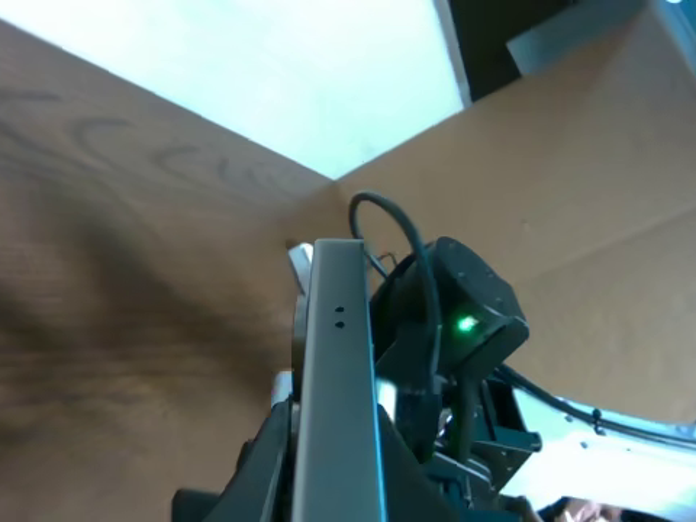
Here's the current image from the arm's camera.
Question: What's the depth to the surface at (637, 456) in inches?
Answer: 11.7

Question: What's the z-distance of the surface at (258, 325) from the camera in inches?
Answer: 22.9

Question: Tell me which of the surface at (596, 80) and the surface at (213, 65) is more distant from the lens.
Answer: surface at (596, 80)

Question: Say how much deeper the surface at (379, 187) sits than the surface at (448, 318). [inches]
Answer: 36.4

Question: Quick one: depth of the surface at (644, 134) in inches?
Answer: 37.3

